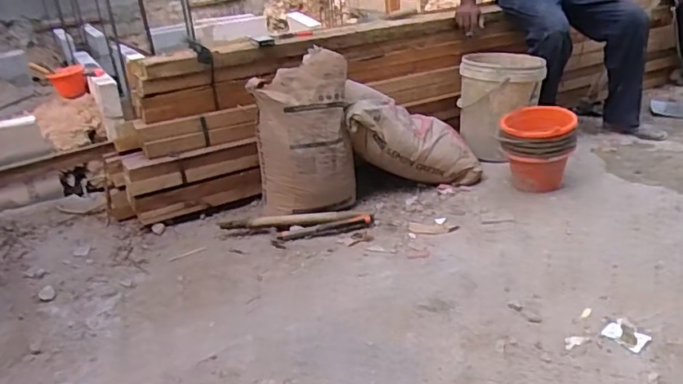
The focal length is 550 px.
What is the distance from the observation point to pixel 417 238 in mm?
1760

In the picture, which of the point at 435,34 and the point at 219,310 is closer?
the point at 219,310

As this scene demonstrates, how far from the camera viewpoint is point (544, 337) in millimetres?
1260

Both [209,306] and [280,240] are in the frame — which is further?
[280,240]

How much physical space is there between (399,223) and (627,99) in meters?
1.335

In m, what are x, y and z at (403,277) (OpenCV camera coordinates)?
(0.170, 0.235, 1.513)

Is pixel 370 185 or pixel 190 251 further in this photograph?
pixel 370 185

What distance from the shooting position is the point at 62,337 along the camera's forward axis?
1.453 metres

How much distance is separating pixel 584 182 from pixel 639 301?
0.749 m

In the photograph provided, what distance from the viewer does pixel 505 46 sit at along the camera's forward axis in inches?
99.16

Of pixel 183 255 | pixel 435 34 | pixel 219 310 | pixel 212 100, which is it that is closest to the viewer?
pixel 219 310

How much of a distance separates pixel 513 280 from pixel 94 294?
1213 millimetres

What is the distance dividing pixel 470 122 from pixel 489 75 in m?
0.241

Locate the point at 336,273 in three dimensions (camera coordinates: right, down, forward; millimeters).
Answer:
(-16, 237, 1606)

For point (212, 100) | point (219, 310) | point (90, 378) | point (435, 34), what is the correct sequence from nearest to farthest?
point (90, 378) < point (219, 310) < point (212, 100) < point (435, 34)

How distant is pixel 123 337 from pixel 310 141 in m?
0.841

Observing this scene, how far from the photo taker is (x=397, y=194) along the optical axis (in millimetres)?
2133

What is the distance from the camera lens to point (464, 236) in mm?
1722

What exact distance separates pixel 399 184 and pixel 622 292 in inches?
38.33

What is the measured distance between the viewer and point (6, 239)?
6.678ft

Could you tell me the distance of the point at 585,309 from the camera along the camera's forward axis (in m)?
1.348

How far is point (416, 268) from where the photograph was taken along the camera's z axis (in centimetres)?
154.6

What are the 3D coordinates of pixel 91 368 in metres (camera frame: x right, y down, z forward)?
(-0.596, 0.420, 1.312)
